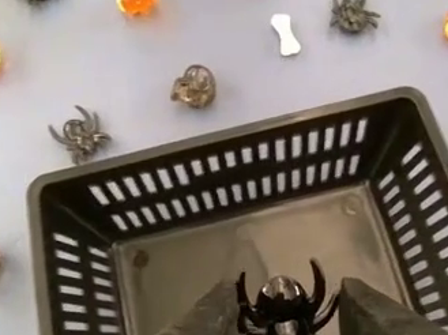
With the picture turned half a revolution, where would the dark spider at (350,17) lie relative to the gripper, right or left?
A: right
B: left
B
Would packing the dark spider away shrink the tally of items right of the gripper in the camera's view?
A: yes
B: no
A
